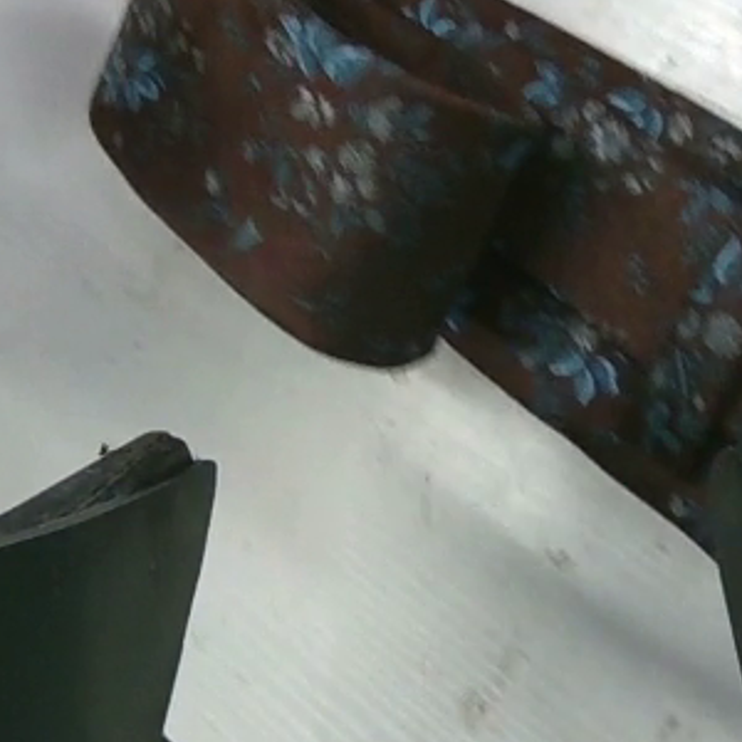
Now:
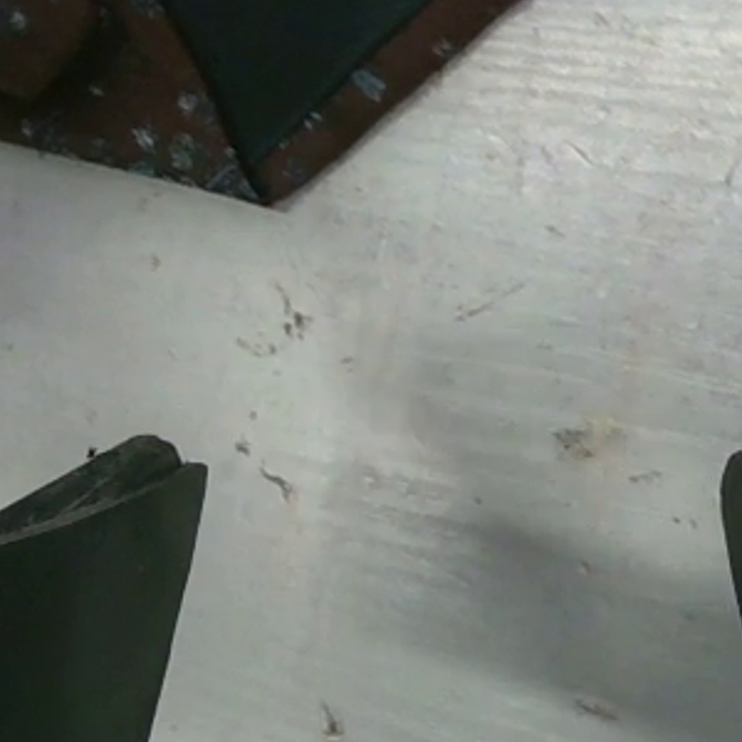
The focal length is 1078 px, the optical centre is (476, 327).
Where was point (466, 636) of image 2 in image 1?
out of view
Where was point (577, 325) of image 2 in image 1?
out of view
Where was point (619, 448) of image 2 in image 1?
out of view
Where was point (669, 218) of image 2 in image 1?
out of view
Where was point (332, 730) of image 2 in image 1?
out of view
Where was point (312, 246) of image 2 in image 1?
out of view
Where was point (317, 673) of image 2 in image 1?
out of view
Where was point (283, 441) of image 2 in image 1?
out of view
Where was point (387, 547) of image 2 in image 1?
out of view
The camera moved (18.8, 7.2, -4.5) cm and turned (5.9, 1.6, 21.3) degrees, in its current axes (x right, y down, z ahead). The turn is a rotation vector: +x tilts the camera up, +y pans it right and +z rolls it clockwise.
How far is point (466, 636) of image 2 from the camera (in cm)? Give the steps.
Same point in image 1: out of view, so can't triangulate
Depth by eye: about 17.8 cm
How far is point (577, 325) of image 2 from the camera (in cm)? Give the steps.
Same point in image 1: out of view, so can't triangulate
Depth by eye: about 16.8 cm
